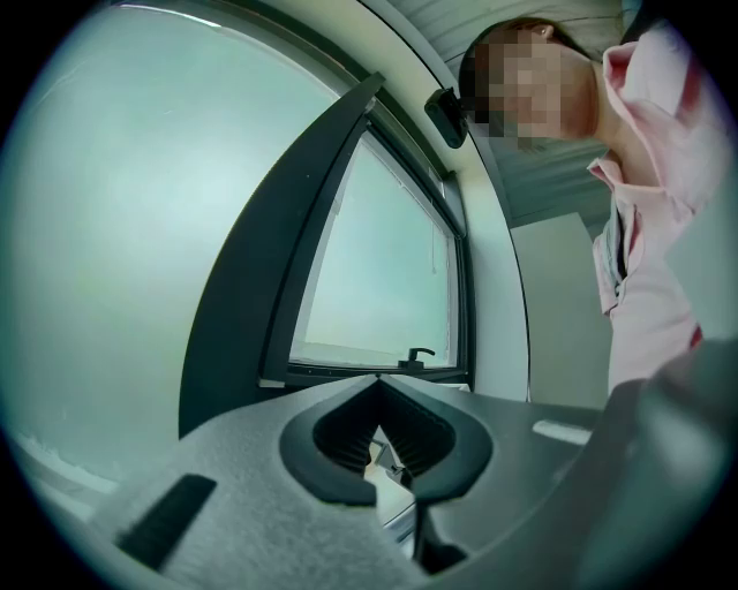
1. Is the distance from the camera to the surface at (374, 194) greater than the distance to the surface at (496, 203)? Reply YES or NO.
NO.
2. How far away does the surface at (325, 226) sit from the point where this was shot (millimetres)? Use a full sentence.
The surface at (325, 226) has a depth from the camera of 390 mm.
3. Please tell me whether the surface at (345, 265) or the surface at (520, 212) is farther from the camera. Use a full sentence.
Depth comparison of the surface at (345, 265) and the surface at (520, 212): the farther is the surface at (520, 212).
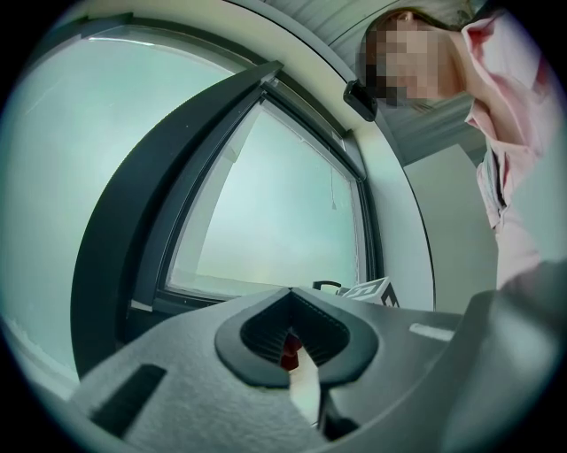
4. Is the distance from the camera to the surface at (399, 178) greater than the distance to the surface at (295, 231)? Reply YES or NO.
YES.
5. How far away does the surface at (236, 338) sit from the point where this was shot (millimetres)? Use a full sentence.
The surface at (236, 338) has a depth from the camera of 48 mm.
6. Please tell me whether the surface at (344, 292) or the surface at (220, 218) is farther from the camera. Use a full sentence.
Depth comparison of the surface at (344, 292) and the surface at (220, 218): the farther is the surface at (220, 218).
